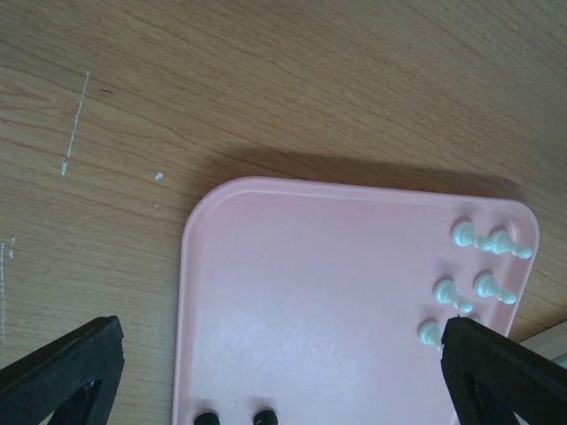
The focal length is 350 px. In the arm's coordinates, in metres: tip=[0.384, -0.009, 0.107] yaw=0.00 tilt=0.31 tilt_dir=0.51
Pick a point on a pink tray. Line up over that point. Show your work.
Pink tray: at (310, 278)
Going straight down, the gripper lands at: (234, 233)
Gap right in the picture ≈ 0.042 m
Gap up in the picture ≈ -0.031 m
Picture right, in the arm's axes = (cos(yaw), sin(yaw)) = (cos(0.00), sin(0.00)) = (1.000, 0.000)
Picture up, in the arm's axes = (-sin(yaw), cos(yaw)) = (0.000, 1.000)
Move = gap right * picture right + gap up * picture up = 0.042 * (1.000, 0.000) + (-0.031) * (0.000, 1.000) = (0.042, -0.031) m
New position = tip + move = (0.384, -0.009) + (0.042, -0.031) = (0.426, -0.040) m
Distance to move = sqrt(0.042^2 + (-0.031)^2) = 0.052 m
Already lined up (within 0.02 m)? 0.052 >= 0.02, so no
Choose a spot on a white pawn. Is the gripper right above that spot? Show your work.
White pawn: at (485, 285)
Going straight down, the gripper lands at: (234, 233)
Gap right in the picture ≈ 0.162 m
Gap up in the picture ≈ -0.050 m
Picture right, in the arm's axes = (cos(yaw), sin(yaw)) = (cos(0.00), sin(0.00)) = (1.000, 0.000)
Picture up, in the arm's axes = (-sin(yaw), cos(yaw)) = (0.000, 1.000)
Move = gap right * picture right + gap up * picture up = 0.162 * (1.000, 0.000) + (-0.050) * (0.000, 1.000) = (0.162, -0.050) m
New position = tip + move = (0.384, -0.009) + (0.162, -0.050) = (0.546, -0.059) m
Distance to move = sqrt(0.162^2 + (-0.050)^2) = 0.170 m
Lined up (within 0.02 m)? 0.170 >= 0.02, so no
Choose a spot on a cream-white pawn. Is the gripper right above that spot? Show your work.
Cream-white pawn: at (463, 234)
Going straight down, the gripper lands at: (234, 233)
Gap right in the picture ≈ 0.137 m
Gap up in the picture ≈ -0.011 m
Picture right, in the arm's axes = (cos(yaw), sin(yaw)) = (cos(0.00), sin(0.00)) = (1.000, 0.000)
Picture up, in the arm's axes = (-sin(yaw), cos(yaw)) = (0.000, 1.000)
Move = gap right * picture right + gap up * picture up = 0.137 * (1.000, 0.000) + (-0.011) * (0.000, 1.000) = (0.137, -0.011) m
New position = tip + move = (0.384, -0.009) + (0.137, -0.011) = (0.521, -0.020) m
Distance to move = sqrt(0.137^2 + (-0.011)^2) = 0.137 m
Lined up (within 0.02 m)? 0.137 >= 0.02, so no
